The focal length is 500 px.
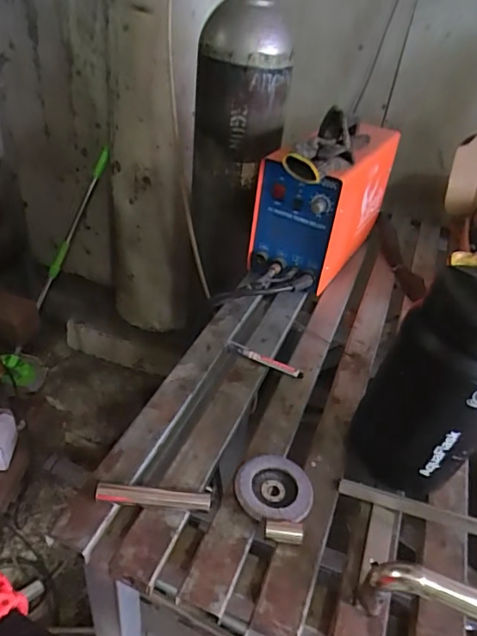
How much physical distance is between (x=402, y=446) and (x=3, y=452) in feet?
3.628

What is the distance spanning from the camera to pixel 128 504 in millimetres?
547

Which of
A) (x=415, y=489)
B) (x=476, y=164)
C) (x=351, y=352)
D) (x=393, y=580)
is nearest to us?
(x=393, y=580)

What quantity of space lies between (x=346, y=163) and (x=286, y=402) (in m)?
0.398

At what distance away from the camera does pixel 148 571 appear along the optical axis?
19.82 inches

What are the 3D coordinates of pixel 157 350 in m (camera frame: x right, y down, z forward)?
(-0.283, 0.112, 1.730)

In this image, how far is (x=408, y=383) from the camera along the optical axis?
0.564 metres

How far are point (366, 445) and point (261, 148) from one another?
65.2cm

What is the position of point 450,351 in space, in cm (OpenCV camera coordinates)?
(21.1, 3.3, 49.5)

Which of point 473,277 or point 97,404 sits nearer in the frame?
point 473,277

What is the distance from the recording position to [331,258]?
2.898 ft

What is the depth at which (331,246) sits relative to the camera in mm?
859

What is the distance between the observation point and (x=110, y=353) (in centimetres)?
176.5

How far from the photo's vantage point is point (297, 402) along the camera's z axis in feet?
2.308

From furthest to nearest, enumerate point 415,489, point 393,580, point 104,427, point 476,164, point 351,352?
point 104,427
point 476,164
point 351,352
point 415,489
point 393,580

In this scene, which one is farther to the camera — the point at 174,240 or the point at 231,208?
the point at 174,240

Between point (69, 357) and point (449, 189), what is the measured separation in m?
1.356

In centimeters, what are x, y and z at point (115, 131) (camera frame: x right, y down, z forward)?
(-35.5, -54.0, 143.9)

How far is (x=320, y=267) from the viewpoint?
34.45 inches

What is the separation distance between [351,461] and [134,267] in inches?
44.73

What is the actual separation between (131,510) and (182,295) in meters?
1.086

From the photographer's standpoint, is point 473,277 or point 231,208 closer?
point 473,277

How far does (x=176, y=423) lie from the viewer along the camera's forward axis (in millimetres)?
657
